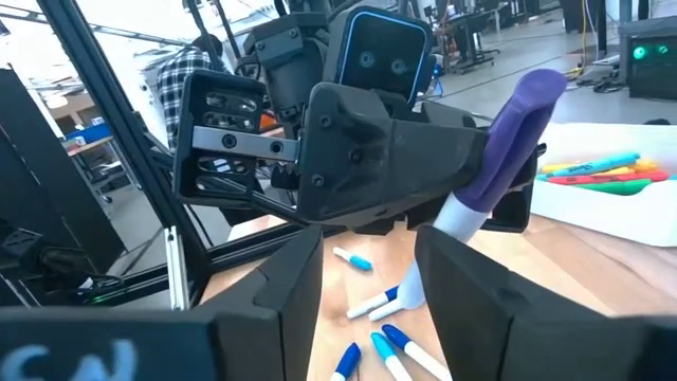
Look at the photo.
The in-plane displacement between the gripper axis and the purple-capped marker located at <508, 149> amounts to 3.3cm to the right and 3.4cm up.
